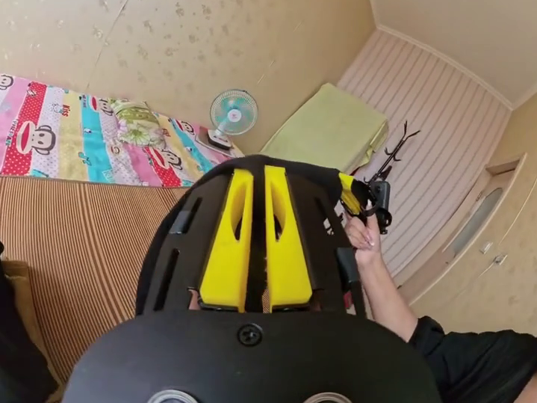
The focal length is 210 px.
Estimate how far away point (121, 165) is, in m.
0.780
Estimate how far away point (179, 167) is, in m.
1.065
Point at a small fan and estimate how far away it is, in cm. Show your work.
Pixel: (233, 112)
Endpoints: (211, 112), (250, 129)
Size in pixels = √((250 - 211)² + (129 - 112)²) = 43 px
Real size ≈ 32.7 cm
Distance = focal length · real size / size in pixels = 210 · 32.7 / 43 = 159.7 cm
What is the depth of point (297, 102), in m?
2.442
